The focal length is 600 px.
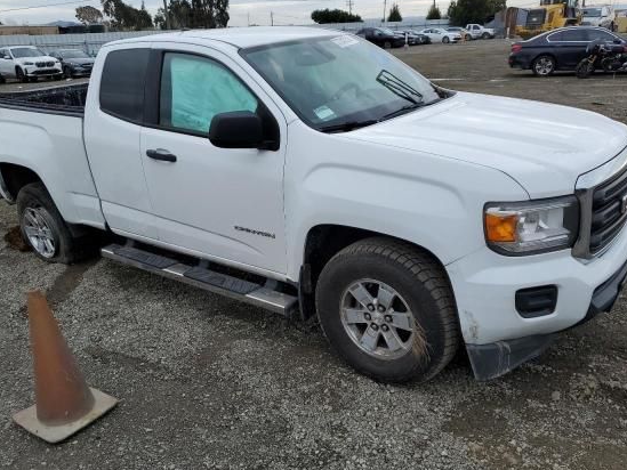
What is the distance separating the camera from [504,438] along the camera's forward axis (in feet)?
9.47

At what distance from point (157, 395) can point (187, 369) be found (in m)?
0.29

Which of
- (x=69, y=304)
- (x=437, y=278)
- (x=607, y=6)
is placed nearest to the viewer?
(x=437, y=278)

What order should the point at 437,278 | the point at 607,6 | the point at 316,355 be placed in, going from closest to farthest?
the point at 437,278 < the point at 316,355 < the point at 607,6

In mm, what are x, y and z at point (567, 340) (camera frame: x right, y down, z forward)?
(1553, 648, 3671)

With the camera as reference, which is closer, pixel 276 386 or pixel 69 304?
pixel 276 386

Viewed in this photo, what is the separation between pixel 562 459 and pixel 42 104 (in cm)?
452

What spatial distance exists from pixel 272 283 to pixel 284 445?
1.13 metres

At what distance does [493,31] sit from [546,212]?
5821cm

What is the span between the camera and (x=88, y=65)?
27.0m

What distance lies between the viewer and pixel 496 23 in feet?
207

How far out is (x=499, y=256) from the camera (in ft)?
8.90

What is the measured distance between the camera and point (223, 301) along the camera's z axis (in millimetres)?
4507

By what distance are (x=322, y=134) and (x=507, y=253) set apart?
112 cm

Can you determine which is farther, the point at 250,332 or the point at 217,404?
the point at 250,332

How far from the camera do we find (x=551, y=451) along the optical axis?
279 cm

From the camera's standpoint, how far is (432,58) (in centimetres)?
3023

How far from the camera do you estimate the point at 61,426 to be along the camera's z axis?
10.1ft

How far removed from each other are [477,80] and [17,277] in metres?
16.4

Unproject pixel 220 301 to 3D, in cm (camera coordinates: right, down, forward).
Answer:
(-70, 51, 451)

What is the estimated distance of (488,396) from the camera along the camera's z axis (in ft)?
10.5

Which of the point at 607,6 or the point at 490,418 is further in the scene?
the point at 607,6

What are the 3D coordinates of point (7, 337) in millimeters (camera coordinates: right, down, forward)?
(-2159, 721, 4152)
